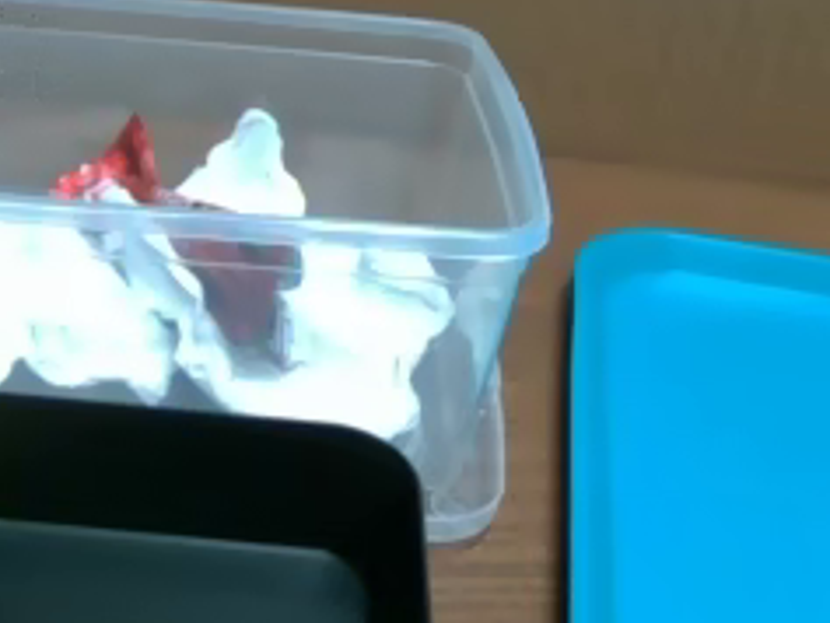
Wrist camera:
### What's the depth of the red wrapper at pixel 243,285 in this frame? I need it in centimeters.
30.7cm

